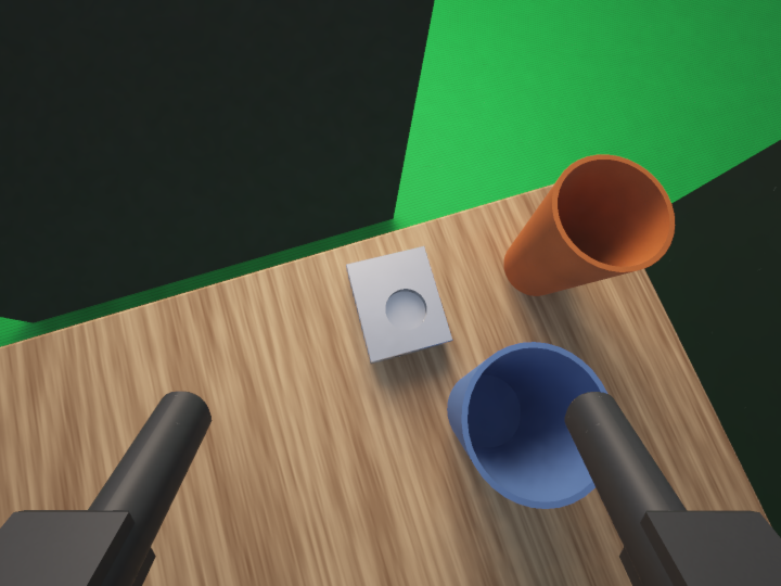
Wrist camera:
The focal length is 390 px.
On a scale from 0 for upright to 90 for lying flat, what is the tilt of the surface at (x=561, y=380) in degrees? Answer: 8
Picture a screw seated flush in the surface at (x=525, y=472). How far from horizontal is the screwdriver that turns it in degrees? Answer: 8
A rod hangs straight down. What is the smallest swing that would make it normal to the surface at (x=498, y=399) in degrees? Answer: 0
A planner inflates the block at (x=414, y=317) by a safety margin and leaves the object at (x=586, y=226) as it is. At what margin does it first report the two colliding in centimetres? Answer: 6
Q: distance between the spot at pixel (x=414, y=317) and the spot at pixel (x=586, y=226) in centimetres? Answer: 14
